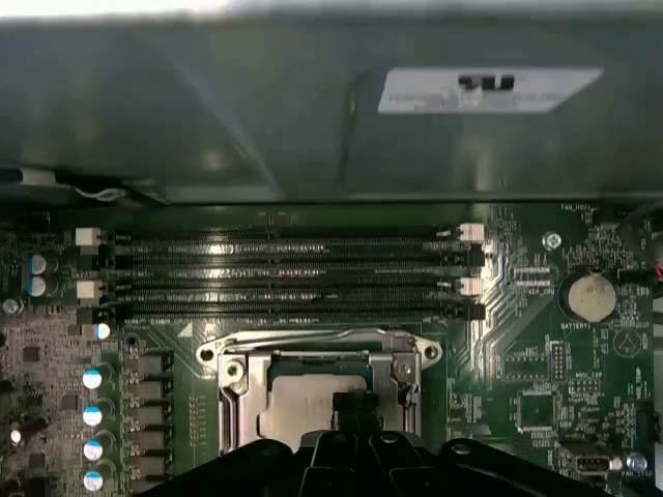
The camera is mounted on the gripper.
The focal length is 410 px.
What is the distance between the camera and point (535, 457), in centimetres? A rough figure will do. Return JSON.
Answer: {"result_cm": 17}
i need the depth for the coin battery at (591, 296)
Report lengths in centimetres. A rough figure will do. Return JSON.
Answer: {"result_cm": 17}
the cpu cover at (320, 358) or the case wall at (312, 104) nearer to camera
Return JSON.
Answer: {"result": "case wall"}
